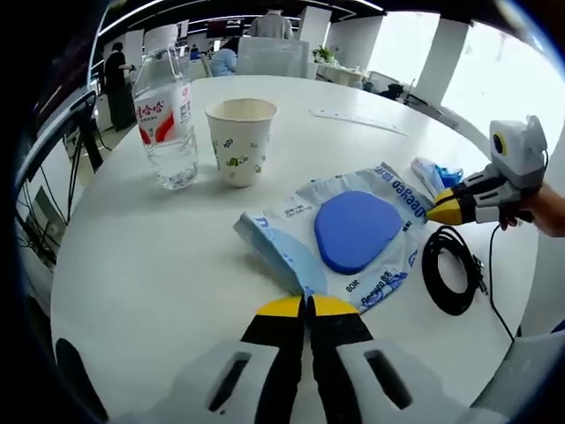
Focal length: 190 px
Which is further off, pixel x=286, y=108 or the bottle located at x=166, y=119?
Pixel x=286, y=108 is further.
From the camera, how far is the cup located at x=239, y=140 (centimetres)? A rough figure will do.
That's 15 centimetres.
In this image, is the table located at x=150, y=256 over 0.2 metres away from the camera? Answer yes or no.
No
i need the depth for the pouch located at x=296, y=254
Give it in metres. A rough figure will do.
Approximately 0.14 metres.
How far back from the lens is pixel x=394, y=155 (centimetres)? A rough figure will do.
I'd estimate 32 centimetres.
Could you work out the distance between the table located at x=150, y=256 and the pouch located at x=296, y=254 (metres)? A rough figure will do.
About 0.13 metres apart.
